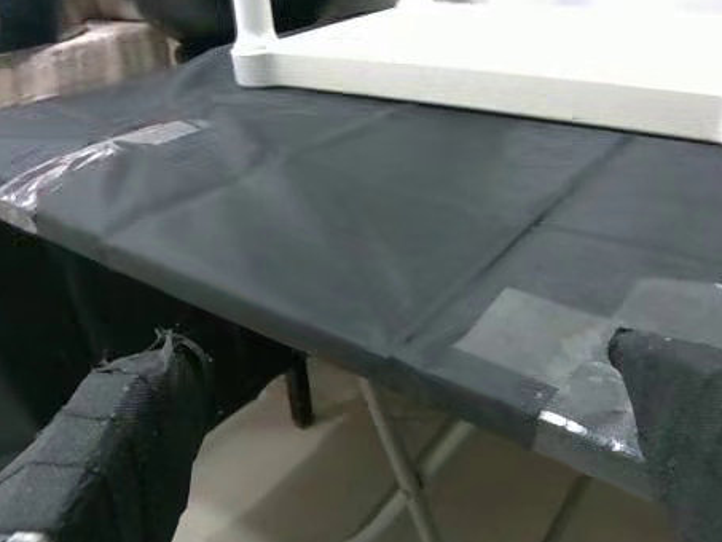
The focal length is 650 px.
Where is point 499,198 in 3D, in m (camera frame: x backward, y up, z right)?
(-0.404, 0.044, 0.086)

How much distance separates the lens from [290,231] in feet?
1.22

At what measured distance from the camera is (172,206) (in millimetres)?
414

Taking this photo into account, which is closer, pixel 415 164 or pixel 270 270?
pixel 270 270

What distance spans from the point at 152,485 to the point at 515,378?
18.6 cm

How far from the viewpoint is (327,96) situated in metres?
0.65

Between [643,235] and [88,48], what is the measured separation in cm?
98.5

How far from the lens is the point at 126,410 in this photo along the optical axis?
0.255 feet

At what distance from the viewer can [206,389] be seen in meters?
0.10

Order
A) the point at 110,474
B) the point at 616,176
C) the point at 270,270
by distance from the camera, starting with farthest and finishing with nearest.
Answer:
the point at 616,176 → the point at 270,270 → the point at 110,474

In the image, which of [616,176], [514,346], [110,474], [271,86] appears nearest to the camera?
[110,474]

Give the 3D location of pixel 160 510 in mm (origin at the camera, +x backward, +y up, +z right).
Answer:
(-83, -31, -26)

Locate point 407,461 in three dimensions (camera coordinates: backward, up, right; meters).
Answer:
(-0.659, -0.196, 0.048)

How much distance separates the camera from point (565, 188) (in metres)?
0.42

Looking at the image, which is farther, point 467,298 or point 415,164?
point 415,164

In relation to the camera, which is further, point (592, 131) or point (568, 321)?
point (592, 131)

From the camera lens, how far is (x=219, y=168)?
474 mm

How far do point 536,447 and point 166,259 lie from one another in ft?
0.72

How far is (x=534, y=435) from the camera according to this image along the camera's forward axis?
0.731 feet

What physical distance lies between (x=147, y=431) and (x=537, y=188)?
0.37 m

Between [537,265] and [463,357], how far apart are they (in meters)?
0.09

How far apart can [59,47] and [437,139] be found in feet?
2.55

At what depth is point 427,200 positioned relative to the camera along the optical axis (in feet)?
1.33
